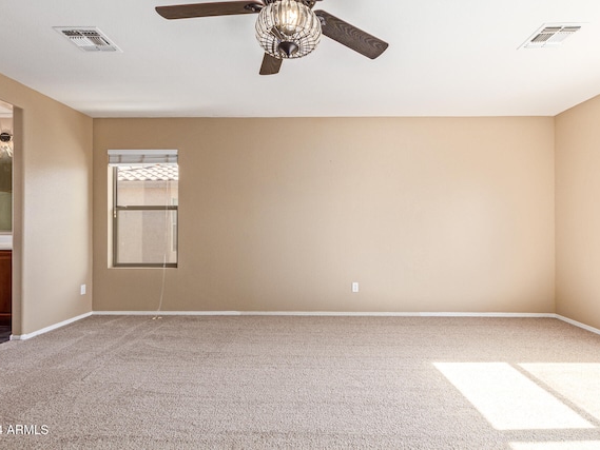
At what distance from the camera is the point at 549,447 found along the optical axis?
197 centimetres

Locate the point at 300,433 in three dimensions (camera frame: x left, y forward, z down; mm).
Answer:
(-1, 2120, 1095)

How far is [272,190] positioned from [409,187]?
1683mm

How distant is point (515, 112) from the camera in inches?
185

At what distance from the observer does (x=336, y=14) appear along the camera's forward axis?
8.41ft

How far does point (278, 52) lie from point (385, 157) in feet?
10.3

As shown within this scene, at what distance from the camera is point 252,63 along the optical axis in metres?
3.36

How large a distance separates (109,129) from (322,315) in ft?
11.5

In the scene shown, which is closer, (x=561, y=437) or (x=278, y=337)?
(x=561, y=437)

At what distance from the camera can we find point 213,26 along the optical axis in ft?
9.00

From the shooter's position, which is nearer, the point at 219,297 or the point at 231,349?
the point at 231,349

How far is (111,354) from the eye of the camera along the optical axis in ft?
11.3

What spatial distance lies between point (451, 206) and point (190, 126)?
337 cm

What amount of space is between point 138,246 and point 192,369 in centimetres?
263

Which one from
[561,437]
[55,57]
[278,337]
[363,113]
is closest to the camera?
[561,437]

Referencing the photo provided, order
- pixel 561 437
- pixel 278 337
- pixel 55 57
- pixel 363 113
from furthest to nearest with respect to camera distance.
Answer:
pixel 363 113, pixel 278 337, pixel 55 57, pixel 561 437

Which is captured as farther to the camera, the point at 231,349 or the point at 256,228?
the point at 256,228

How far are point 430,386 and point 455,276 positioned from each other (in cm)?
241

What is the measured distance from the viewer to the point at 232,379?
9.38 ft

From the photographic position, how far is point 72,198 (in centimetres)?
467

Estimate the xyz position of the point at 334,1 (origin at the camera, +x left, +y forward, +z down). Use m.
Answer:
(-0.21, 2.41, -1.33)

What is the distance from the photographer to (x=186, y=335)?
4.04 m

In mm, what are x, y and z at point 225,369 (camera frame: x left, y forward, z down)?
(564, 3073, 1093)
